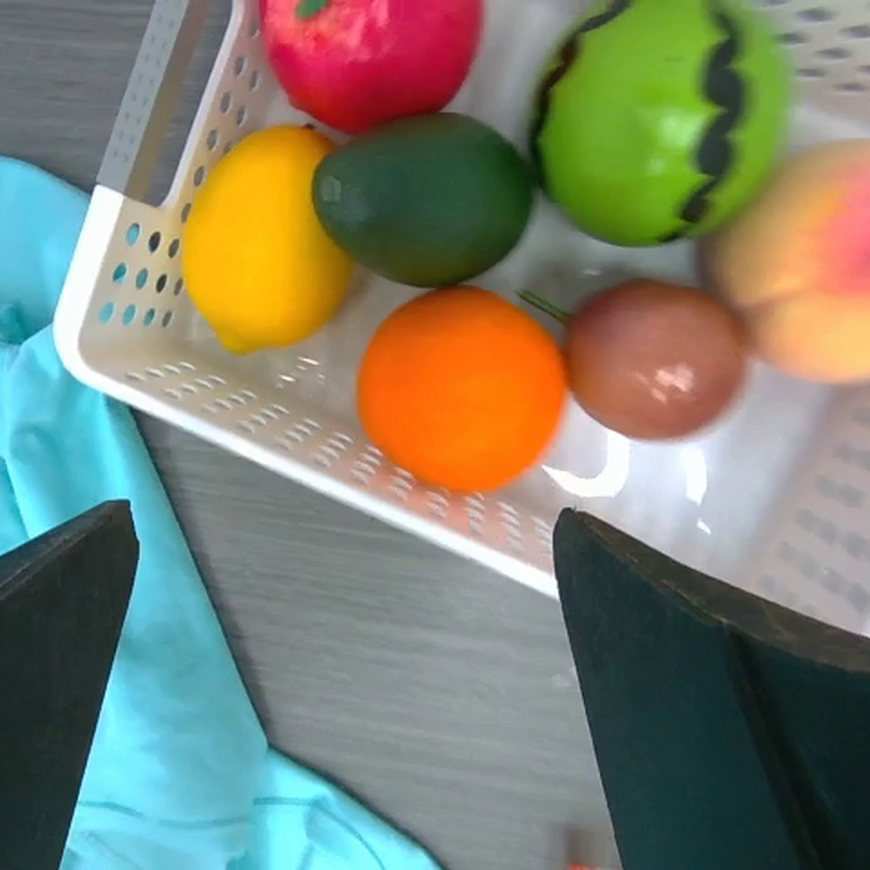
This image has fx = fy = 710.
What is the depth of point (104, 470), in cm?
31.1
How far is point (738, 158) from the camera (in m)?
0.212
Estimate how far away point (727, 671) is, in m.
0.081
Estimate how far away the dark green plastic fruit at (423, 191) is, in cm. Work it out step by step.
True size ≈ 5.6 cm
Edge pixels: (390, 124), (467, 278)
Apparent size = sqrt((467 - 390)^2 + (278 - 124)^2) = 172 px
Depth = focal length * true size / apparent size = 710 * 5.6 / 172 = 23.1 cm
